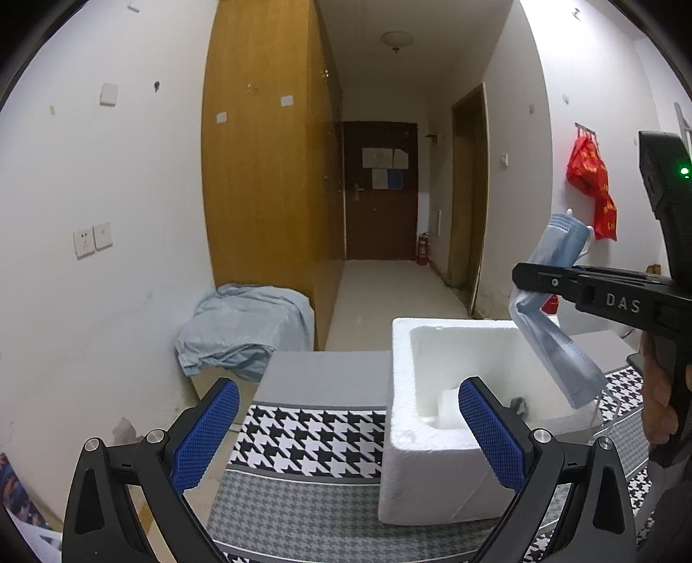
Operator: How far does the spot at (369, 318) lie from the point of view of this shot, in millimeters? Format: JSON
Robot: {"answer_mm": 2224}
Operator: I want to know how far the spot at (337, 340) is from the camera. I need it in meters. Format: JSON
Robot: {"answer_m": 1.930}
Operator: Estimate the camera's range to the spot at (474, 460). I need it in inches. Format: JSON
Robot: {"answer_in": 5.3}
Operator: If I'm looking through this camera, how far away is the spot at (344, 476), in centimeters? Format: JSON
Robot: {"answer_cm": 26.6}
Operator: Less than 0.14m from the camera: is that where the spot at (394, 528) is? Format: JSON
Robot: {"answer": false}
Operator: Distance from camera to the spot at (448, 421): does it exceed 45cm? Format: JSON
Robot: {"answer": false}
